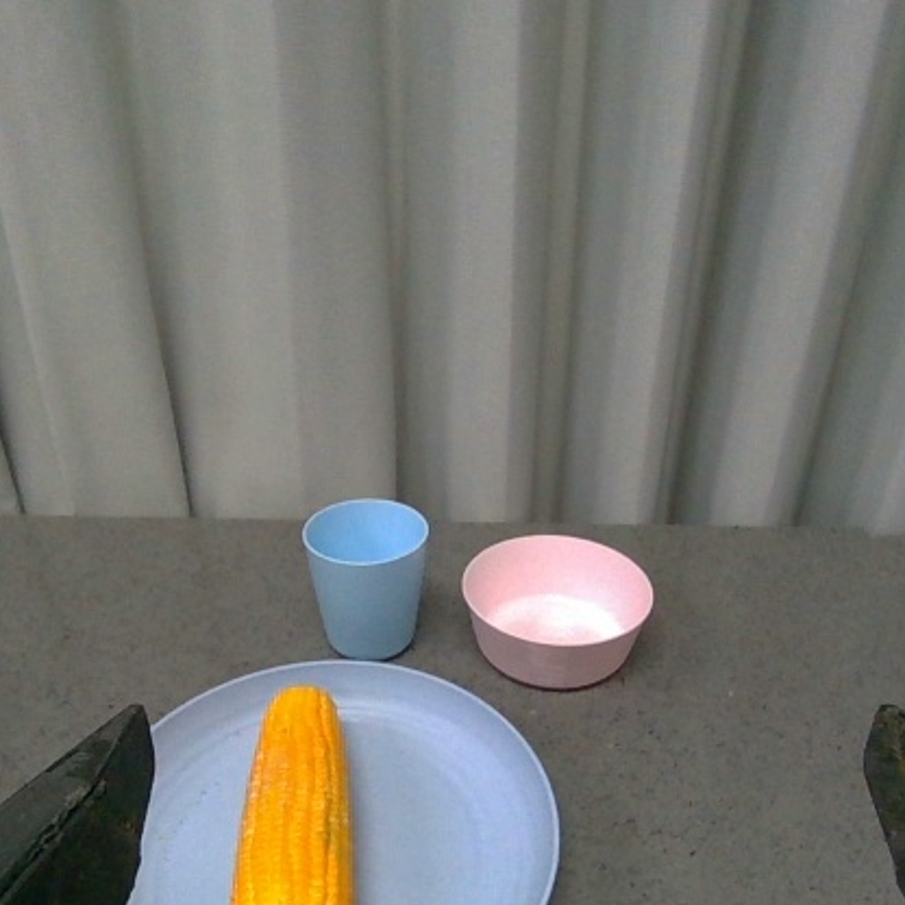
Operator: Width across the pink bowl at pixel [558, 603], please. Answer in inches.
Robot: 4.4 inches
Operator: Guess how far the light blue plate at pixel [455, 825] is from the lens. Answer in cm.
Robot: 43.2 centimeters
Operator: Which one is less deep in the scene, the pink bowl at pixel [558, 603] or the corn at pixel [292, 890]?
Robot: the corn
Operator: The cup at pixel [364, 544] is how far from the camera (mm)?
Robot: 569 millimeters
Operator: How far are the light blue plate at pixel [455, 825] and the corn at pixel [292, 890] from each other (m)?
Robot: 0.108 meters
